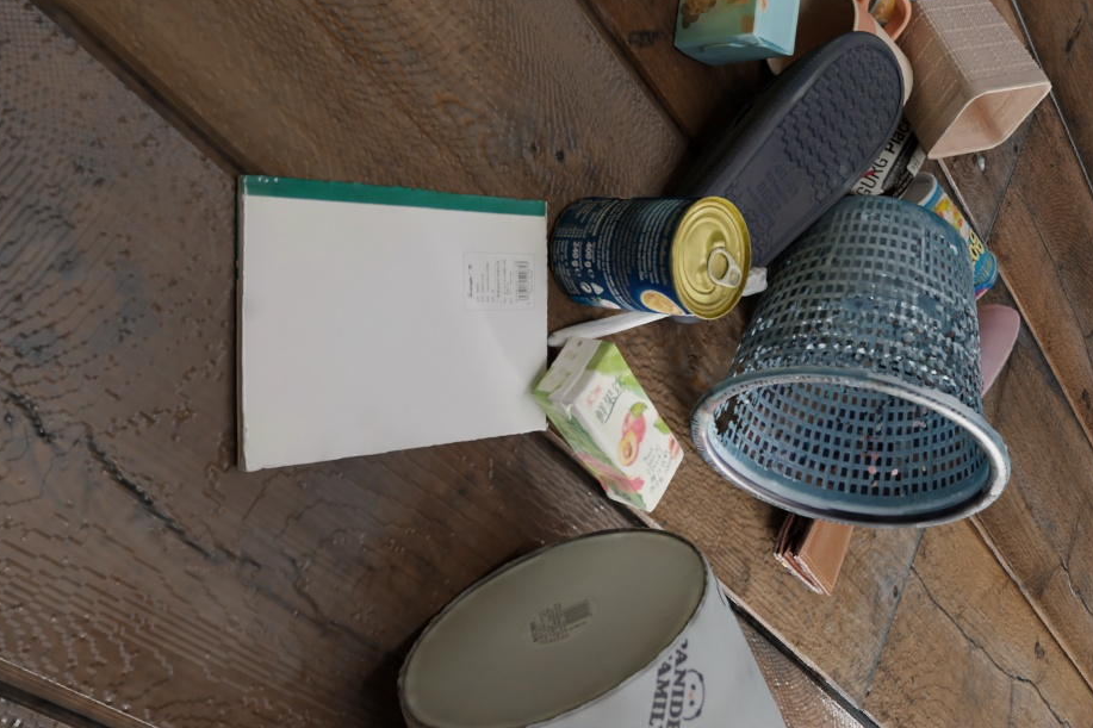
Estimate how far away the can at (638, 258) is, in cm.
70.1
